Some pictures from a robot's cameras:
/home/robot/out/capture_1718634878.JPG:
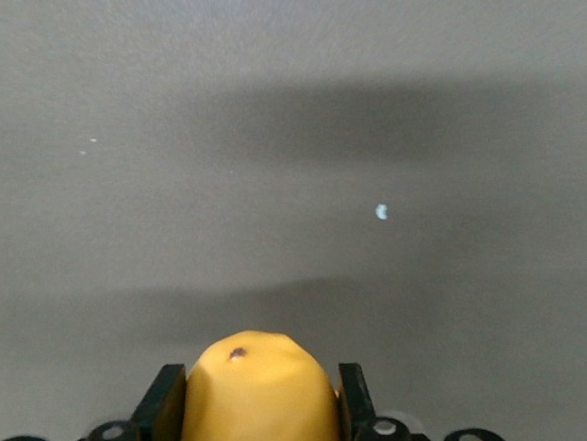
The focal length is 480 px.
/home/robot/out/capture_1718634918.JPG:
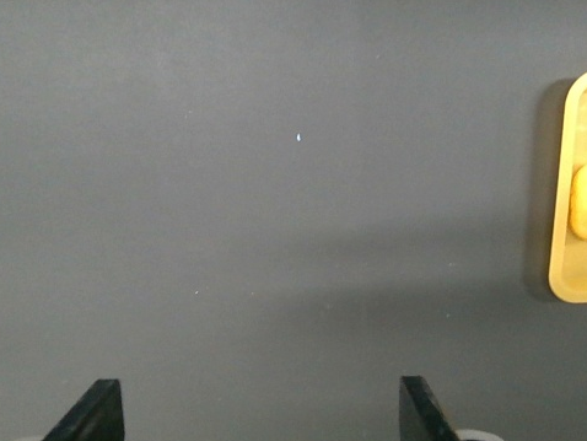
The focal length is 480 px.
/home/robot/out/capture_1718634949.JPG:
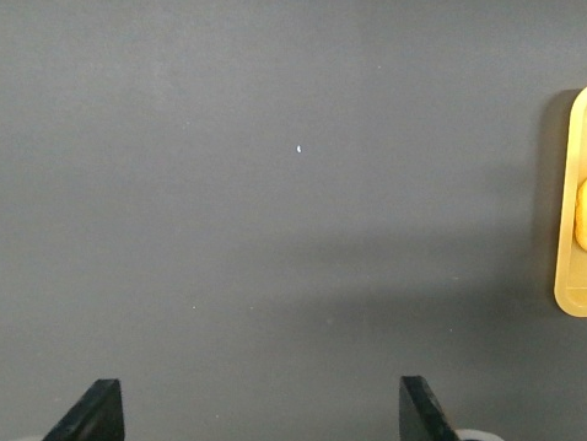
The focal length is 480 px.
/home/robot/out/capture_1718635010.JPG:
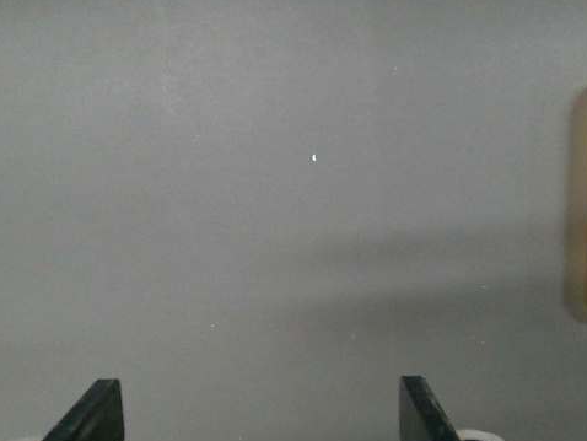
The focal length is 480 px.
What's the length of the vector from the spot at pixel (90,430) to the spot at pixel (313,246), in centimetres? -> 40 centimetres
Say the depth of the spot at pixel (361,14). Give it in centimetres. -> 48 centimetres
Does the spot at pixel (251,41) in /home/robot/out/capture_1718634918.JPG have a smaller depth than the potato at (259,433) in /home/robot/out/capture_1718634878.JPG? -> no
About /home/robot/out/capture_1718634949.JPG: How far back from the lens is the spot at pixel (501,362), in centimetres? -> 58 centimetres
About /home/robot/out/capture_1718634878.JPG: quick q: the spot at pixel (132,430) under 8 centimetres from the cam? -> no
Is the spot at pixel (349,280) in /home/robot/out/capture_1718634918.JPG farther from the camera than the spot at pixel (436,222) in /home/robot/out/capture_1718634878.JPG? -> yes
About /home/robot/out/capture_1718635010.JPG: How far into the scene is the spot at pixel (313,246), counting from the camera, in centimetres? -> 52 centimetres
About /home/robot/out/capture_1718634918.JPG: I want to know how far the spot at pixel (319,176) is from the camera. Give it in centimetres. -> 55 centimetres
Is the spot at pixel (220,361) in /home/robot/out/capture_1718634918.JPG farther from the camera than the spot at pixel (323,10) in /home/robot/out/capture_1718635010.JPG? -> yes
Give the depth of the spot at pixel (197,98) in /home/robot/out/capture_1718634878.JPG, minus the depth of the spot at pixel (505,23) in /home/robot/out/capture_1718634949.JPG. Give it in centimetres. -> -32 centimetres
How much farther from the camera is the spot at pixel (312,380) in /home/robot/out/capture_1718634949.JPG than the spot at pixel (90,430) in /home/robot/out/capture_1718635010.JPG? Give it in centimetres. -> 45 centimetres
